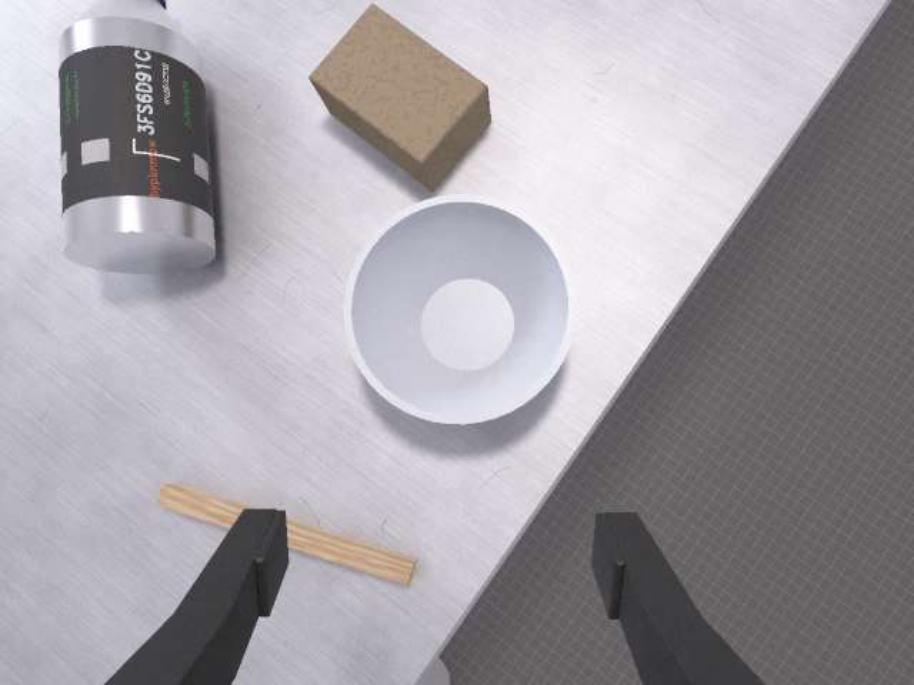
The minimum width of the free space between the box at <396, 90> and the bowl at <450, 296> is 2 centimetres.
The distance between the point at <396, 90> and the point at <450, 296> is 9 centimetres.
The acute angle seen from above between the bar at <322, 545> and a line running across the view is 16 deg.
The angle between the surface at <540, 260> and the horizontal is 68 deg.
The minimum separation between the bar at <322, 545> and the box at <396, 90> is 16 centimetres.
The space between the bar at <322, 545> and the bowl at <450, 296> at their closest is 7 centimetres.
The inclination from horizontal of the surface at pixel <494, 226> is 67 deg.
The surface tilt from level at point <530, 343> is 57 deg.
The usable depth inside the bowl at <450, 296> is 4 centimetres.
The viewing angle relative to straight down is 10 deg.
